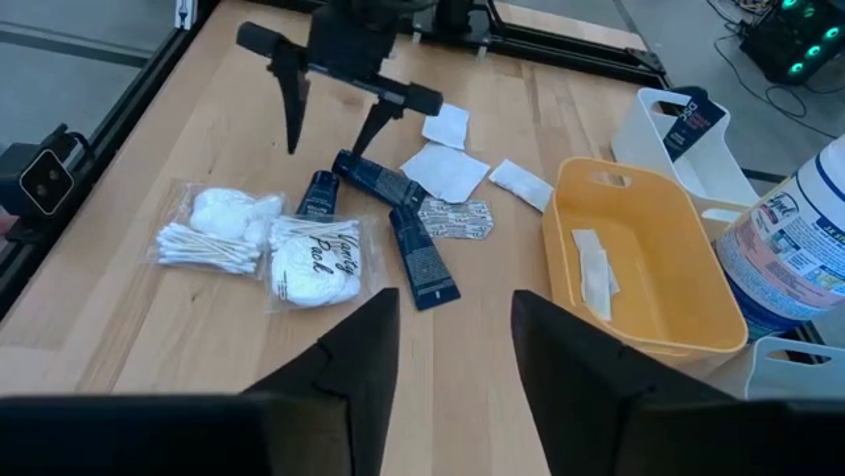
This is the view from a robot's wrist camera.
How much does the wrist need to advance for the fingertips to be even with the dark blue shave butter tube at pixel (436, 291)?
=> Around 0.260 metres.
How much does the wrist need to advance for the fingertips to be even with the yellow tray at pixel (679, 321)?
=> Around 0.264 metres.
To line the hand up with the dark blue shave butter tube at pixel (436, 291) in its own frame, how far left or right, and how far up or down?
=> Right 0.004 metres and down 0.134 metres.
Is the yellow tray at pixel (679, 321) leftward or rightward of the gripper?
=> Right.
